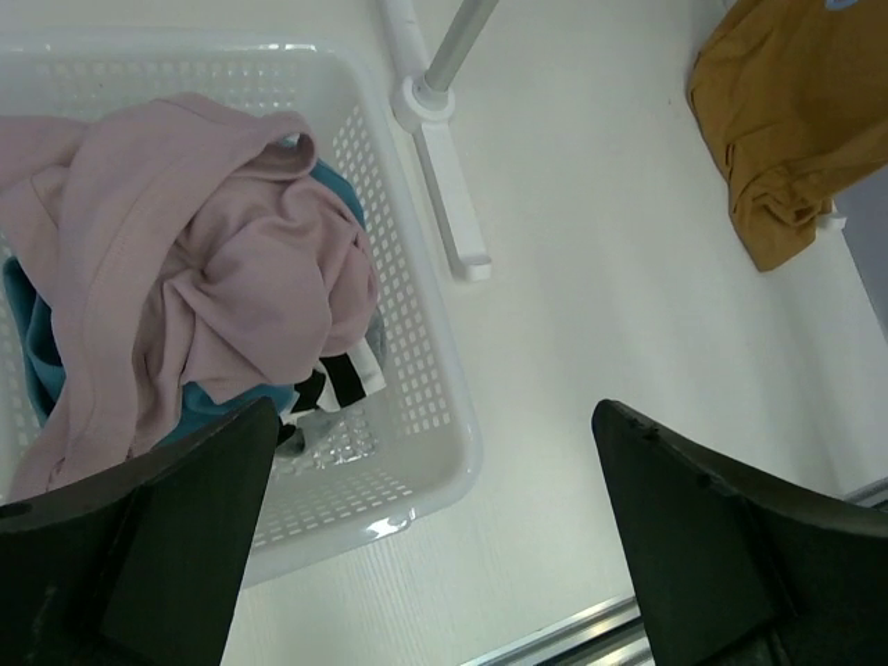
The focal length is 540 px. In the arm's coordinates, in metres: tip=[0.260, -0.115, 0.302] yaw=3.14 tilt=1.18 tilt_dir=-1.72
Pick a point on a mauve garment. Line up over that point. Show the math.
Mauve garment: at (161, 222)
Going straight down, the gripper lands at: (314, 463)
Error right in the image ≈ -0.103 m
Error up in the image ≈ 0.110 m
Image right, in the arm's axes = (cos(yaw), sin(yaw)) = (cos(3.14), sin(3.14)) = (-1.000, 0.002)
Image up, in the arm's axes = (-sin(yaw), cos(yaw)) = (-0.002, -1.000)
Move = error right × image right + error up × image up = -0.103 × (-1.000, 0.002) + 0.110 × (-0.002, -1.000) = (0.103, -0.110) m
Target = tip + move = (0.260, -0.115) + (0.103, -0.110) = (0.363, -0.225) m
Length of the move = √(0.103² + (-0.110)²) = 0.151 m
Lined up before the move (within 0.02 m)? 0.151 ≥ 0.02, so no
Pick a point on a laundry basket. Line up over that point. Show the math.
Laundry basket: at (403, 461)
Going straight down, the gripper lands at: (314, 463)
Error right in the image ≈ 0.060 m
Error up in the image ≈ 0.001 m
Image right, in the arm's axes = (cos(yaw), sin(yaw)) = (cos(3.14), sin(3.14)) = (-1.000, 0.002)
Image up, in the arm's axes = (-sin(yaw), cos(yaw)) = (-0.002, -1.000)
Move = error right × image right + error up × image up = 0.060 × (-1.000, 0.002) + 0.001 × (-0.002, -1.000) = (-0.060, -0.001) m
Target = tip + move = (0.260, -0.115) + (-0.060, -0.001) = (0.200, -0.116) m
Length of the move = √((-0.060)² + (-0.001)²) = 0.060 m
Lined up before the move (within 0.02 m)? 0.060 ≥ 0.02, so no
